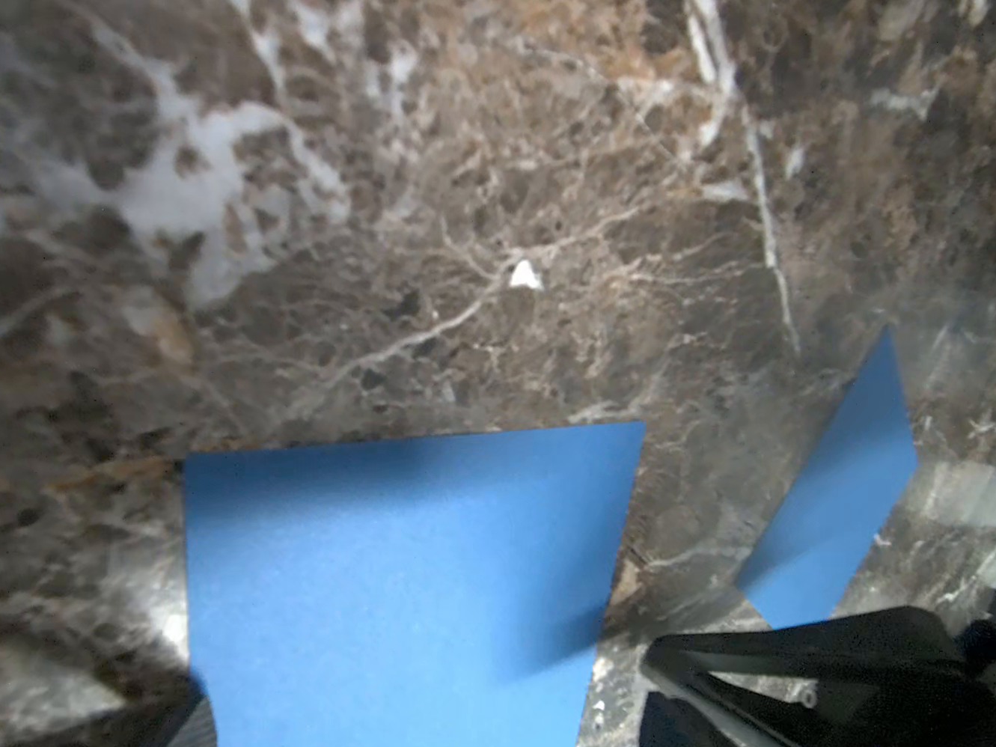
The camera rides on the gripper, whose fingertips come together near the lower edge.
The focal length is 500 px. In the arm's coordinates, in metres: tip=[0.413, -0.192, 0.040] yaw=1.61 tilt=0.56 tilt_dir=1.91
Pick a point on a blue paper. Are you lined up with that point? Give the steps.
Blue paper: pixel (399, 575)
Where the gripper would land: (373, 648)
Offset right in the picture ~ 0.007 m
Offset up in the picture ~ 0.016 m
Picture right, in the arm's axes = (cos(yaw), sin(yaw)) = (cos(1.61), sin(1.61)) = (-0.039, 0.999)
Picture up, in the arm's axes = (-sin(yaw), cos(yaw)) = (-0.999, -0.039)
Move = offset right * picture right + offset up * picture up = 0.007 * (-0.039, 0.999) + 0.016 * (-0.999, -0.039) = (-0.016, 0.006) m
New position = tip + move = (0.413, -0.192) + (-0.016, 0.006) = (0.397, -0.186) m
Distance to move = sqrt((-0.016)**2 + 0.006**2) = 0.017 m
Lined up (within 0.02 m)? 0.017 < 0.02, so yes
